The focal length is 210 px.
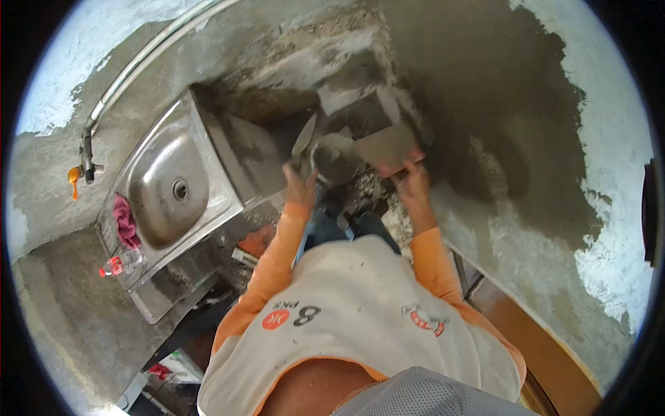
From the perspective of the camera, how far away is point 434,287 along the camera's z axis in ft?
1.333

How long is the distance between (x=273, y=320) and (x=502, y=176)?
0.598 meters

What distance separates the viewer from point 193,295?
1.184 m

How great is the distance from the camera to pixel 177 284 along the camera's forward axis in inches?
40.41

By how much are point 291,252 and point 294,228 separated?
0.055 m

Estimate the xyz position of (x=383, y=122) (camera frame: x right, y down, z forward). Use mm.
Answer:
(316, -581, 1270)

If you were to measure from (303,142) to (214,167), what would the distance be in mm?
264

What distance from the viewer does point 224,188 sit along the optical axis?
21.24 inches

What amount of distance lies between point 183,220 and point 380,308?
83.4 cm

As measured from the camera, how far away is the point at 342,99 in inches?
40.28

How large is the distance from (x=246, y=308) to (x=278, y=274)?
104 mm

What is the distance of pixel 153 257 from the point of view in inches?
22.80

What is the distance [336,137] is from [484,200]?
2.841 ft

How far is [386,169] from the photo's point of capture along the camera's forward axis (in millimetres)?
515

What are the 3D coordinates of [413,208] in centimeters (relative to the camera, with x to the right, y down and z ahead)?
(19.0, -1.0, 48.8)

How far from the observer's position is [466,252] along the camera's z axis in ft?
2.964

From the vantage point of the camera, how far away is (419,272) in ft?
1.492

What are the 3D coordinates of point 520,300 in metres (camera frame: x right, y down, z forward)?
(0.654, 0.307, 0.487)
